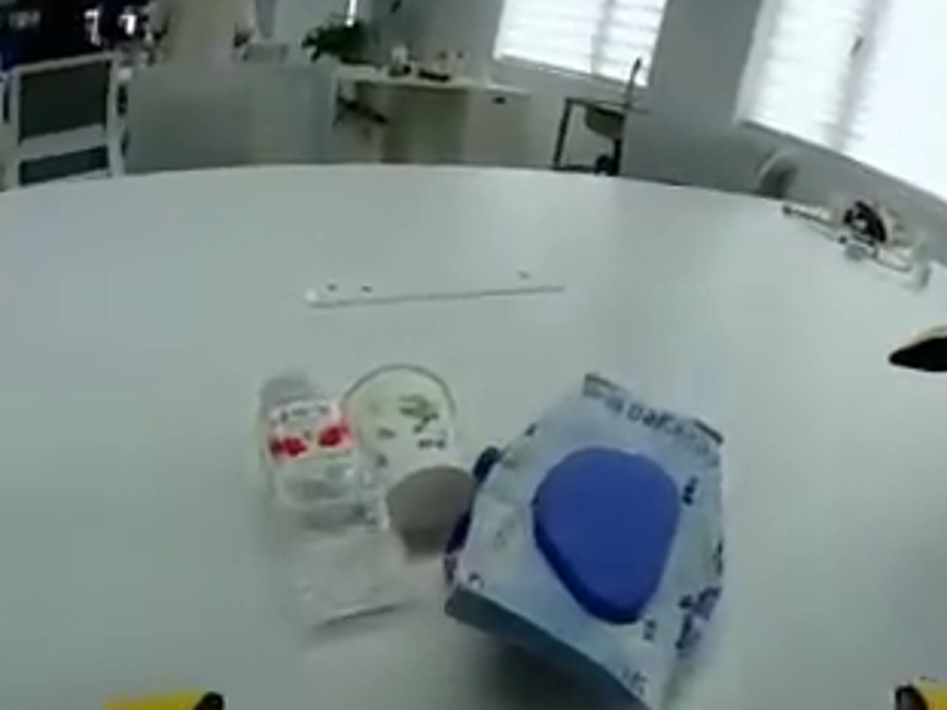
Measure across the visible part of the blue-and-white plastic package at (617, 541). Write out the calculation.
Actual span: about 14.2 cm
Endpoints: (478, 472), (721, 593)
Span in pixels = sqrt((721 - 478)^2 + (593 - 472)^2) = 271 px
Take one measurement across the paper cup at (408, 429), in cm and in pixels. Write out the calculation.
Actual span: about 10.2 cm
Endpoints: (381, 367), (450, 526)
Span in pixels = sqrt((450 - 381)^2 + (526 - 367)^2) = 173 px
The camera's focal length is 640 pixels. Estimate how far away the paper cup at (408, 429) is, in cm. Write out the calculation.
Depth = focal length * actual span / span in pixels = 640 * 10.2 / 173 = 37.7 cm
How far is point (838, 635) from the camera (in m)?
0.352
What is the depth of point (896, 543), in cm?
44.6
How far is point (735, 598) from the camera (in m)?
0.367
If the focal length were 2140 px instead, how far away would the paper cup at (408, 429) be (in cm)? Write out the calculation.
Depth = focal length * actual span / span in pixels = 2140 * 10.2 / 173 = 126.2 cm
